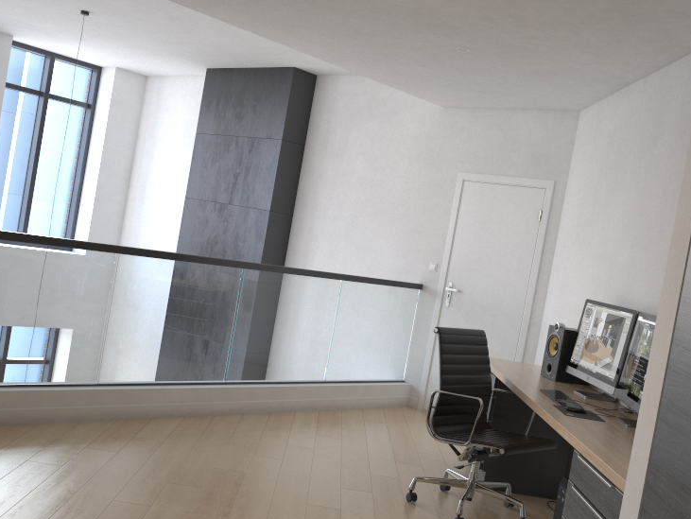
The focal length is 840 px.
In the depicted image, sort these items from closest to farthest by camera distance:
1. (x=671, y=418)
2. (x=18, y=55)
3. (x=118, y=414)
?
(x=671, y=418) < (x=118, y=414) < (x=18, y=55)

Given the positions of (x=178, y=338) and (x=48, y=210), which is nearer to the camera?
(x=178, y=338)

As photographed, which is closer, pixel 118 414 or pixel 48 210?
pixel 118 414

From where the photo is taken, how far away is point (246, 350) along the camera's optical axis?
20.3ft

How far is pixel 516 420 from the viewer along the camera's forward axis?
5.17 m

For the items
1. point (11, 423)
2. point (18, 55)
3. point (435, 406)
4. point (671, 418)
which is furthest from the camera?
point (18, 55)

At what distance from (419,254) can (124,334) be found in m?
3.00

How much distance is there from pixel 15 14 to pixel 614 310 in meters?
6.74

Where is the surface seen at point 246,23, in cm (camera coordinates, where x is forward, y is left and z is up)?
(571, 66, 159)

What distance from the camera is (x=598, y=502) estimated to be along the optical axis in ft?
9.87

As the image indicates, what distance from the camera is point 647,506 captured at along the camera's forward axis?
102 inches

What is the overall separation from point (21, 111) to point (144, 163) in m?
1.55

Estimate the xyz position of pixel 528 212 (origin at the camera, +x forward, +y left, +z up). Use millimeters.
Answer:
(6802, -1502, 387)

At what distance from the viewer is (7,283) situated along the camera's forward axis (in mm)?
4893

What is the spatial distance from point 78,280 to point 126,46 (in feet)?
15.4

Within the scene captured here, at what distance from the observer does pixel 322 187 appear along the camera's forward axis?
8536mm

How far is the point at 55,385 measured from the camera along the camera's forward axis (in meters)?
5.18

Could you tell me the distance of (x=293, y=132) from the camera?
8.65 meters

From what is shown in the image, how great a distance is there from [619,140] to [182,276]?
120 inches

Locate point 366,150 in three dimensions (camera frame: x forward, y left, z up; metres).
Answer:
(8.16, -0.20, 1.06)

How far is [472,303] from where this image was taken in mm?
7099

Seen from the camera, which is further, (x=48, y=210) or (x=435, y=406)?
(x=48, y=210)

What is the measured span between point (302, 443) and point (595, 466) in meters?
2.77
